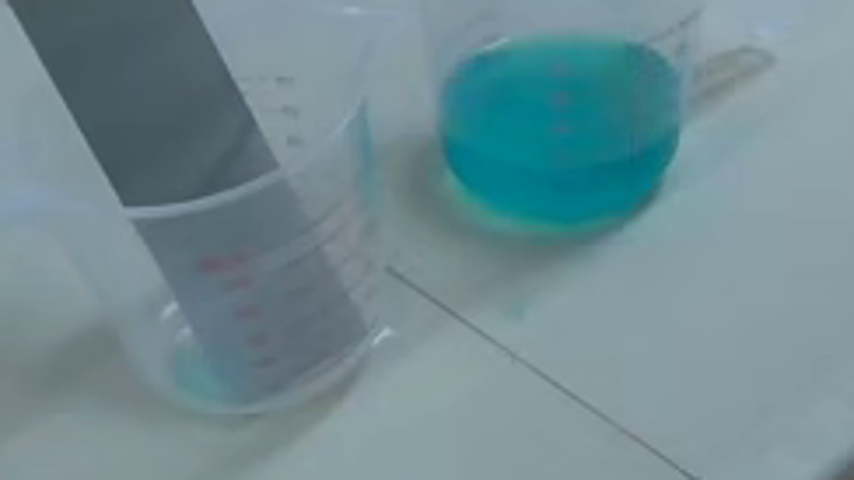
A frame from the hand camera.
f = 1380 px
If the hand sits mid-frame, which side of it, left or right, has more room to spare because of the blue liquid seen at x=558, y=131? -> Left
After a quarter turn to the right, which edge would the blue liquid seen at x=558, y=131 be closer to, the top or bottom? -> Bottom
